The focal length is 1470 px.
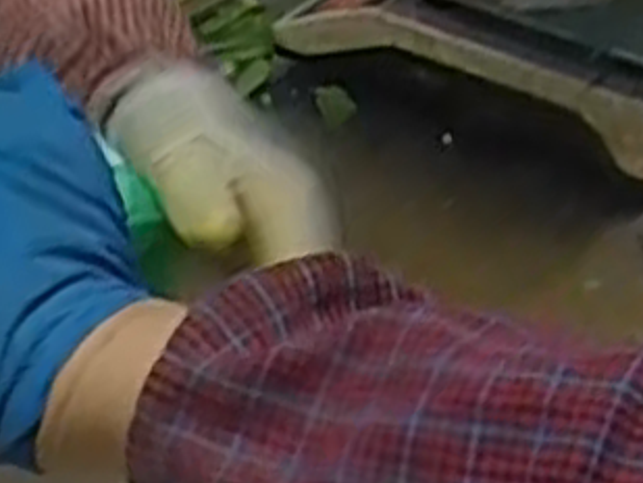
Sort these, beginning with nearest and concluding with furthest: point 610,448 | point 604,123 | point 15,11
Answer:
point 610,448, point 15,11, point 604,123

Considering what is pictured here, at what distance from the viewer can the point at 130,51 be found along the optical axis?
21.16 inches

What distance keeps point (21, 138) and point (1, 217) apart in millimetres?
31

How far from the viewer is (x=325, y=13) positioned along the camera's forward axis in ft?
3.524

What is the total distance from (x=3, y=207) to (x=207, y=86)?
0.481 ft

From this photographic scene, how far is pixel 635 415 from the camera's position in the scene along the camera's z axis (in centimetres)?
30.5

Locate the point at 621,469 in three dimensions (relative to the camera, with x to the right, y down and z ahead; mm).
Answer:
(62, 47, 300)

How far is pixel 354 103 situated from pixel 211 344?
715 mm

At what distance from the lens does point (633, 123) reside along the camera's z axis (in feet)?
3.215

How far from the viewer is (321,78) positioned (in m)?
1.066

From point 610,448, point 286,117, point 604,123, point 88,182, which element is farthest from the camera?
point 286,117

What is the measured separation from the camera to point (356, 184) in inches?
41.76

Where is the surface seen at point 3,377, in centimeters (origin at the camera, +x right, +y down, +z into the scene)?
(-7.8, 3.3, 37.1)

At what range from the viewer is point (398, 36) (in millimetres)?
1038

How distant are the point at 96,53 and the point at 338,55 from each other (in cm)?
52.9

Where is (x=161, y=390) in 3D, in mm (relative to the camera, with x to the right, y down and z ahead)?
(-37, 34, 346)

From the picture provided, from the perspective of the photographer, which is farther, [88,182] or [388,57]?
[388,57]

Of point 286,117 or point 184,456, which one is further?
point 286,117

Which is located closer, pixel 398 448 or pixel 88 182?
pixel 398 448

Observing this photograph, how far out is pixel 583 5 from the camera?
3.261 feet

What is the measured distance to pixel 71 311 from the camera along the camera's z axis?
379 mm

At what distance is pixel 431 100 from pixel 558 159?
0.099 m

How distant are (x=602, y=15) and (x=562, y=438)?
2.416 feet
